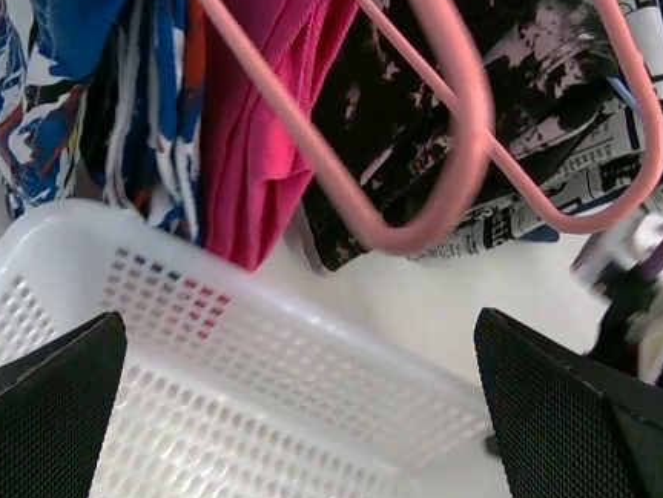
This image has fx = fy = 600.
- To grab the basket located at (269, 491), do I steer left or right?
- For the basket located at (269, 491), it's left.
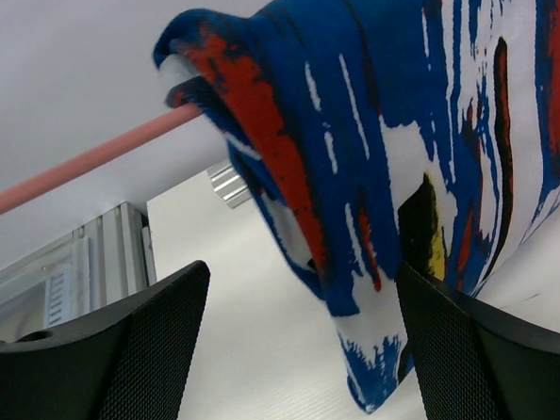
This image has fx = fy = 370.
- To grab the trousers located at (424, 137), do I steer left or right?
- For the trousers located at (424, 137), it's right.
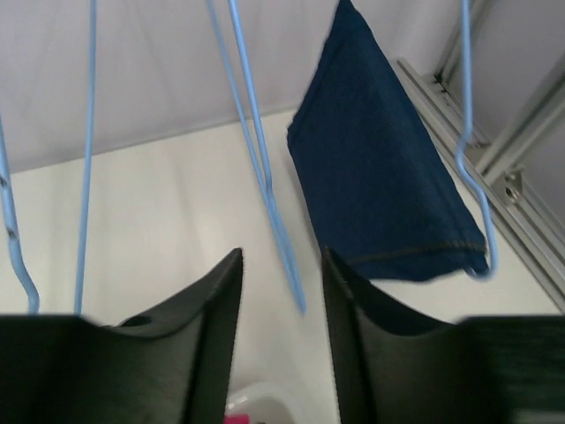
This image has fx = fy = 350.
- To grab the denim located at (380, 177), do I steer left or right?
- For the denim located at (380, 177), it's right.
